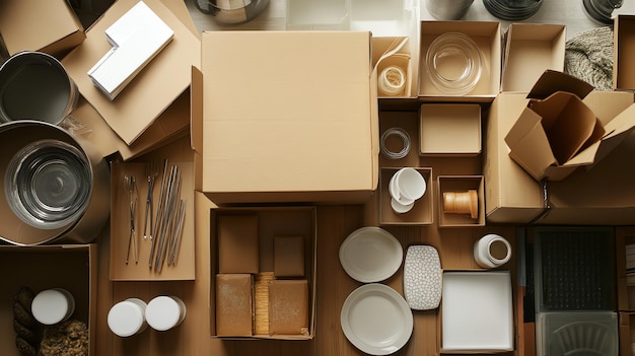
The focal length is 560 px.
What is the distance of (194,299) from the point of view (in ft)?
5.01

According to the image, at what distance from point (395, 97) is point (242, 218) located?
51cm

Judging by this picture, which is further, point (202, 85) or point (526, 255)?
point (526, 255)

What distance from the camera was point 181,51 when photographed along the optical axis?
1.44 metres

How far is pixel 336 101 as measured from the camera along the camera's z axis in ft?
4.10

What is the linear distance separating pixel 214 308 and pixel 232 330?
72mm

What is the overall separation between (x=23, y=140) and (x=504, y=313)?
4.45ft

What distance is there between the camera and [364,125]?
1.25m

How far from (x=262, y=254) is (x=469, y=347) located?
0.61 m

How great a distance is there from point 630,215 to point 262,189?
93cm

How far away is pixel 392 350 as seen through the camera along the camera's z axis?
4.89 ft

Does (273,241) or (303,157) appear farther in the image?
(273,241)

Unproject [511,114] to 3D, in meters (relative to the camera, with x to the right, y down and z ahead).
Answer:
(0.48, -0.16, 1.38)

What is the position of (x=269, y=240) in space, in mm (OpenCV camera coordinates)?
(-134, 175, 1547)

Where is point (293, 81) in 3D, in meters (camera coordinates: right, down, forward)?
(-0.05, -0.22, 1.25)

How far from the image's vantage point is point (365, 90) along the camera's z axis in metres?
1.26

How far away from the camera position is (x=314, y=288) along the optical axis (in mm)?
1428

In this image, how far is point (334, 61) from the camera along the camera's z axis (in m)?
1.26

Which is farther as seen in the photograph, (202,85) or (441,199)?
(441,199)

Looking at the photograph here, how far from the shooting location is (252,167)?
1.22 meters

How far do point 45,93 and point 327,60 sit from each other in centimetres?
78
